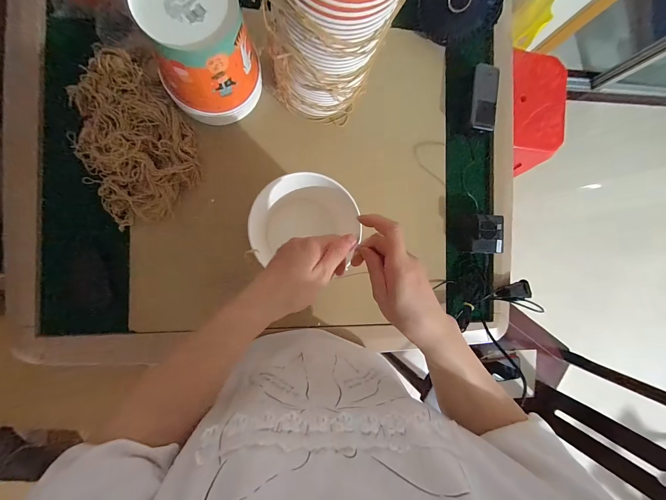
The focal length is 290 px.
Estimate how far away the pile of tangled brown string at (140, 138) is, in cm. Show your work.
Edges: (100, 46), (161, 218)
Physical span ≈ 30.2 cm
Span in the image = √((161 - 100)² + (218 - 46)²) = 182 px
Depth = focal length · physical span / span in the image = 290 · 30.2 / 182 = 48.1 cm
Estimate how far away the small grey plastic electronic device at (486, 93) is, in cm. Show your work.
Edges: (488, 64), (481, 130)
Physical span ≈ 13.3 cm
Span in the image = √((488 - 481)² + (130 - 64)²) = 66 px
Depth = focal length · physical span / span in the image = 290 · 13.3 / 66 = 58.4 cm
